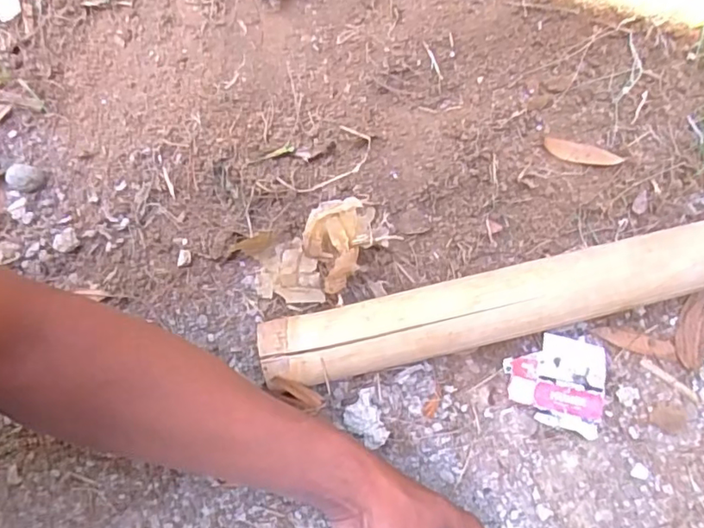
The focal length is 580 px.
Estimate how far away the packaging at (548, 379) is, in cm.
48.5
